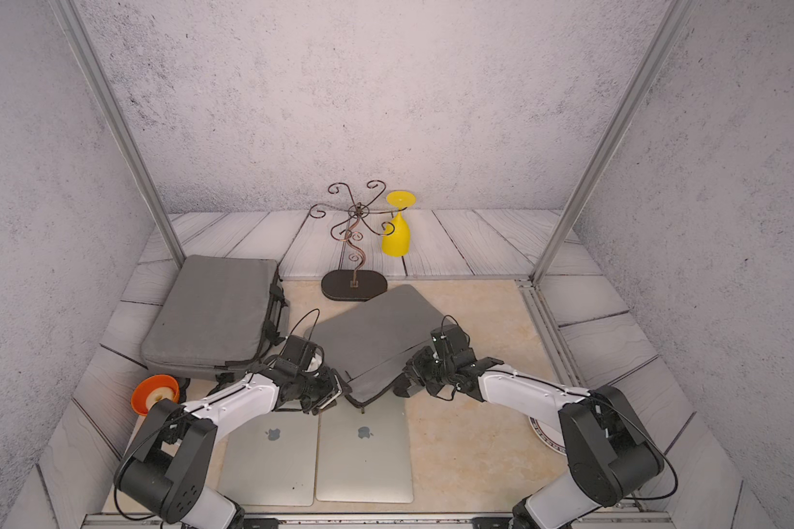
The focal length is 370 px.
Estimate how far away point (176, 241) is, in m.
1.137
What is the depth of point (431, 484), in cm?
81.7
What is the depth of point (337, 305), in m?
1.168
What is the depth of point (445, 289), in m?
1.214
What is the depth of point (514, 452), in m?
0.864
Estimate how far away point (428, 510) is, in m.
0.784
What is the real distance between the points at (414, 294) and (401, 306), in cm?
5.9
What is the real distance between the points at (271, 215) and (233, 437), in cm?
62.7
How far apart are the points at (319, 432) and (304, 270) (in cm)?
56.5
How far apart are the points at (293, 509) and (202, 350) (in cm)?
44.3
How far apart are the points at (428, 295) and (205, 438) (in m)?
0.891
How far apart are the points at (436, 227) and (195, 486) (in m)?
0.948
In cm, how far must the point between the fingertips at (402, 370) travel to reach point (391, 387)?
5.4
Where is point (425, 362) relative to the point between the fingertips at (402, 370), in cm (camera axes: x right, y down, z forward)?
3.6, -3.4, -9.2
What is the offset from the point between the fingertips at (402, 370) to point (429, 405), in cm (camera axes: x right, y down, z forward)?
7.0, 9.2, 1.1
